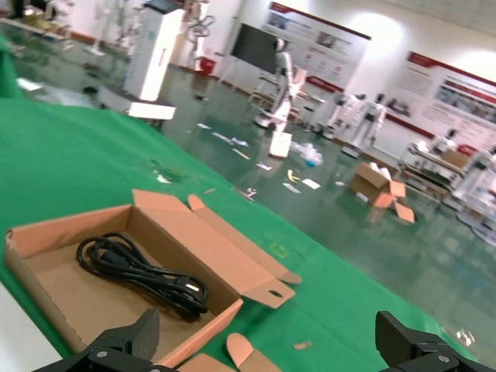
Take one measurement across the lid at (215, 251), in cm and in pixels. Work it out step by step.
Actual span ~ 32.0 cm
Edge pixels: (139, 190), (281, 304)
Span in the image = sqrt((281 - 139)**2 + (304 - 190)**2) = 182 px
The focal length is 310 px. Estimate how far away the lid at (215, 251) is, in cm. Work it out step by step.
Distance from the camera = focal length * actual span / span in the image = 310 * 32.0 / 182 = 54.5 cm
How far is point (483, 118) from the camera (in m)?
5.422
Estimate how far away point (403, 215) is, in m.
4.418
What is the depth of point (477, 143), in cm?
553.4
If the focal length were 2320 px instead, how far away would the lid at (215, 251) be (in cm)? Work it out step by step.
Distance from the camera = focal length * actual span / span in the image = 2320 * 32.0 / 182 = 407.9 cm
